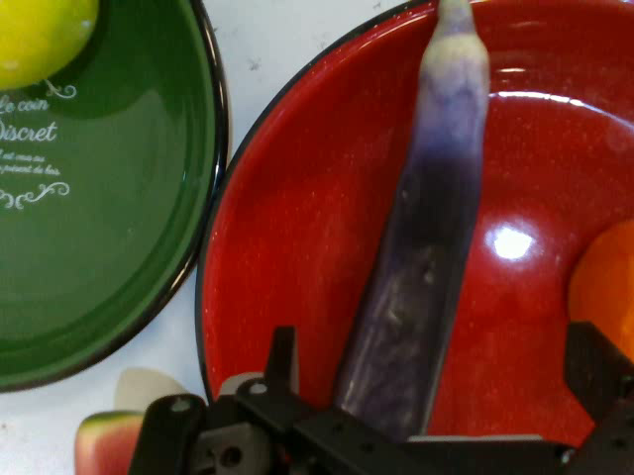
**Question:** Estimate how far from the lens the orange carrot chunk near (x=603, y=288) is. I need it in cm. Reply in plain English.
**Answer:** From where the picture was taken, the orange carrot chunk near (x=603, y=288) is about 22.2 cm away.

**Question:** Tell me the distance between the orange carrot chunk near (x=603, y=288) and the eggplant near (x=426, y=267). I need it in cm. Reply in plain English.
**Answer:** In the real scene, the orange carrot chunk near (x=603, y=288) and the eggplant near (x=426, y=267) are separated by 6.6 cm, point to point.

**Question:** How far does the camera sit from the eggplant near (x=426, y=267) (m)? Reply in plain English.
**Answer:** From the viewpoint of this photo, the eggplant near (x=426, y=267) is 0.220 m away.

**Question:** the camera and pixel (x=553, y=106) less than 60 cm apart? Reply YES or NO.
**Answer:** YES

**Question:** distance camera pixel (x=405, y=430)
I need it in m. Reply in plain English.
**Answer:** Looking through the camera, pixel (x=405, y=430) is about 0.221 m away.

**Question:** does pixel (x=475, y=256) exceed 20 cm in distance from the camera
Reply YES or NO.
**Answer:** YES

